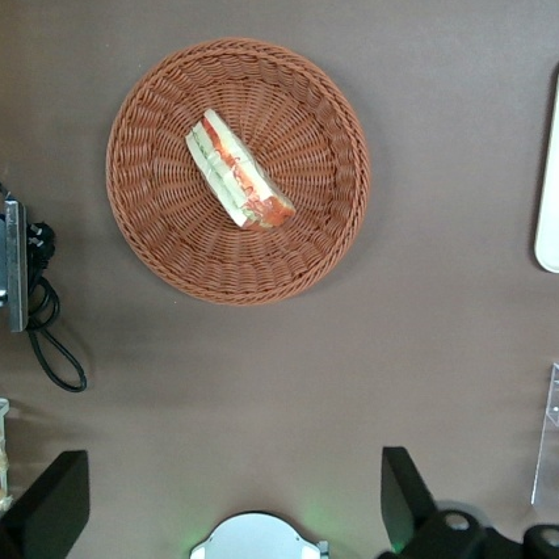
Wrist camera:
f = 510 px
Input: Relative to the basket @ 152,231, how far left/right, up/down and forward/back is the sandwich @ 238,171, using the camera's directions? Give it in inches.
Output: 4.5 in right / 2.3 in up / 3.5 in back
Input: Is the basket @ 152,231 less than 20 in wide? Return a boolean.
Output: true
